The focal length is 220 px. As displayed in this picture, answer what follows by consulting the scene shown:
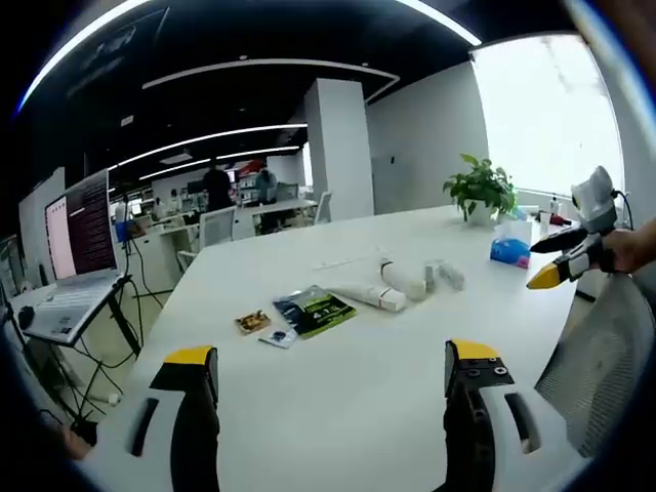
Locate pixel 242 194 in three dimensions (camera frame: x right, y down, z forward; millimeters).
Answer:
(-1919, -1103, 4265)

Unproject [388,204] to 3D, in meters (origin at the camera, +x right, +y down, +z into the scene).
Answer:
(1.043, -0.760, 3.844)

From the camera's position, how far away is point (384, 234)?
90.7 cm

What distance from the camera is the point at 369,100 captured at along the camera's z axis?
3597 mm

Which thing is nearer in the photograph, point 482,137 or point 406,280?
point 406,280

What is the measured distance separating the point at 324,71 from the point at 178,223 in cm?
297.2

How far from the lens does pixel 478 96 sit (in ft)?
5.58

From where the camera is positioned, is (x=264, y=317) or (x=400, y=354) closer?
(x=400, y=354)

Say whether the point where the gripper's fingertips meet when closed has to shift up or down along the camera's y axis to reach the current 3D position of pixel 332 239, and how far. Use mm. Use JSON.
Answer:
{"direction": "up", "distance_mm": 78}

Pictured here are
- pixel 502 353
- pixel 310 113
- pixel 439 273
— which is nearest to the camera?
pixel 502 353

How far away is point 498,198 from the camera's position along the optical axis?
0.78 metres

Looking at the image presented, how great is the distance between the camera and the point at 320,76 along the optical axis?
2.65 meters

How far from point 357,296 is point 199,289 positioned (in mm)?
455

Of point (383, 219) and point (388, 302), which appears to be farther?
point (383, 219)

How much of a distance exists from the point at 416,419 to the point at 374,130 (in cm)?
435.3

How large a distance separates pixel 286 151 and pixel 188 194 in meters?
3.02

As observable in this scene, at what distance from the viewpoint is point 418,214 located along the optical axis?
126.4cm

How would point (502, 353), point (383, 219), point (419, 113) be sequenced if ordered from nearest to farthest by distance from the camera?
point (502, 353)
point (383, 219)
point (419, 113)

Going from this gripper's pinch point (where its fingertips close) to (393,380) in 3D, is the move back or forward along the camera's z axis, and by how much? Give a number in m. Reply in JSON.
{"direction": "forward", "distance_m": 0.109}

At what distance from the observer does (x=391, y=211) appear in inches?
150.89

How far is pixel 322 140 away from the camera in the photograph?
2.84 metres

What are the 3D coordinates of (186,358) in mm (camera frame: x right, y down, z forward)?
(-70, 54, 76)

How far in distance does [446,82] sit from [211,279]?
3346mm

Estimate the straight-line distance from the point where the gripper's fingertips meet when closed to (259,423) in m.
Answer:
0.19

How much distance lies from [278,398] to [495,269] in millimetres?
592

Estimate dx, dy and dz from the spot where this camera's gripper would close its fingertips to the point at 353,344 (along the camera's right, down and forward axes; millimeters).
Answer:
(35, 104, 188)

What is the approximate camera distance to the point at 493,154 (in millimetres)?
1837
